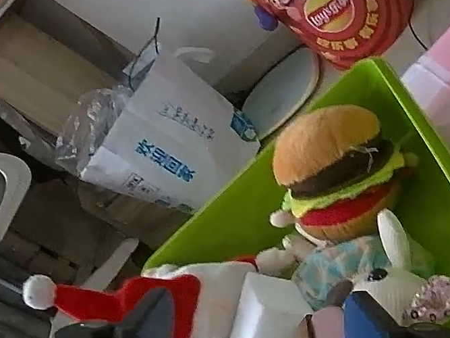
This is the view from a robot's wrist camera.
- Find the distance between the burger plush and the camera. Answer in mm.
- 269 mm
- distance from camera to the green bin, in mm?
- 269 mm
- What's the burger plush's width, in mm?
- 77 mm
